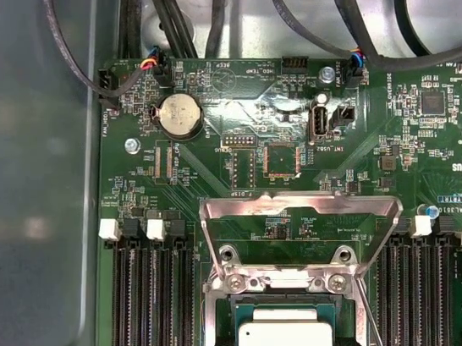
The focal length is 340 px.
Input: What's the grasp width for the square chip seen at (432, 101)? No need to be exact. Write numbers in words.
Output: One centimetre.
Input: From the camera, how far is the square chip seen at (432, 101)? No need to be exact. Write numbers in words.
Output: Sixteen centimetres.
